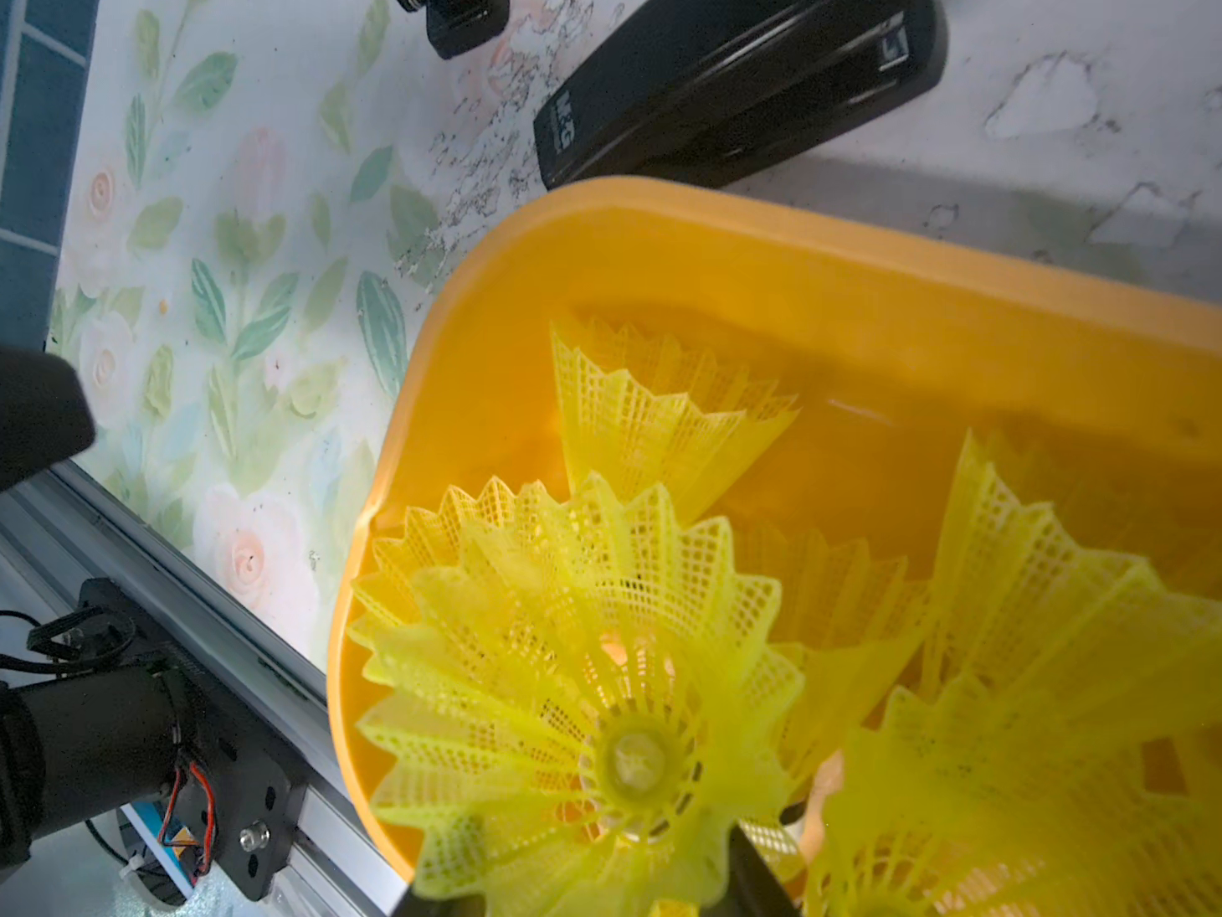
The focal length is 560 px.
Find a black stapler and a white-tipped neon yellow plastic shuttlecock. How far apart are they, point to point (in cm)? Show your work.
Black stapler: pixel (721, 83), depth ≈ 13.2 cm
White-tipped neon yellow plastic shuttlecock: pixel (670, 418), depth ≈ 12.9 cm
Offset across the image ≈ 7.5 cm
Depth offset = 13.2 - 12.9 = 0.3 cm
Total distance = √(offset across the image² + depth offset²) = √(7.5² + 0.3²) = 7.5 cm
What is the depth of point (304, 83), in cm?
25.7
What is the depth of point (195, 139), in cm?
29.4
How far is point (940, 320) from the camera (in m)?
0.10
